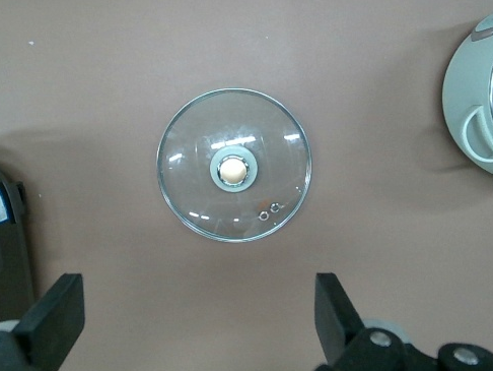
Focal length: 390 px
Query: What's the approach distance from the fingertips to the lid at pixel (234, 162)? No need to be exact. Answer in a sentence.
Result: Counting only the direction the gripper points, the lid at pixel (234, 162) is ahead of the jaw tips by 0.39 m.
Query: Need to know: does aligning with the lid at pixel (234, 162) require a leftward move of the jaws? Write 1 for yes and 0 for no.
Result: 0
